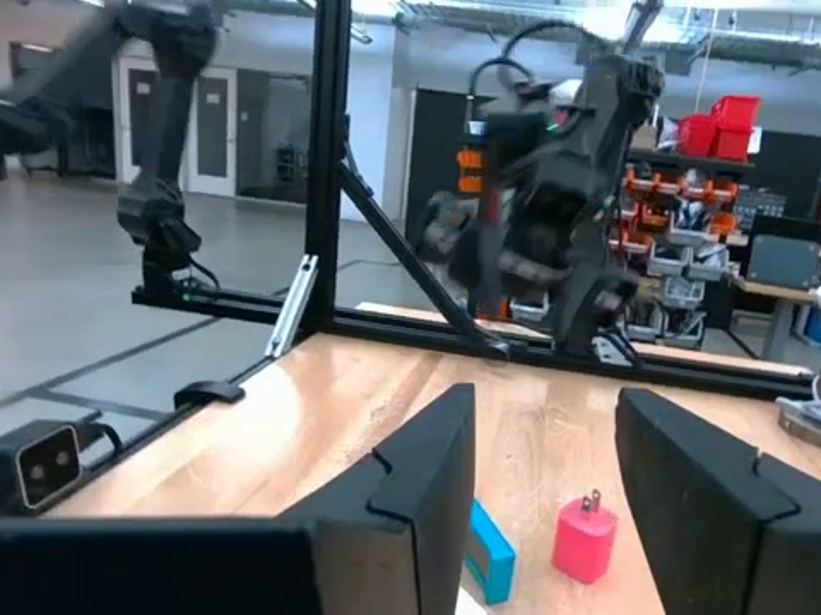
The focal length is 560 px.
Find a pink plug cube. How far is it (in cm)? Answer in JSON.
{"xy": [584, 523], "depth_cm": 35.8}
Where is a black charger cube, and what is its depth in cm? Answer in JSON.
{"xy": [29, 460], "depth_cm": 35.2}
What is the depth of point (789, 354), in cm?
259.1
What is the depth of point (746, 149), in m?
2.27
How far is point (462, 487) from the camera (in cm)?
8.5
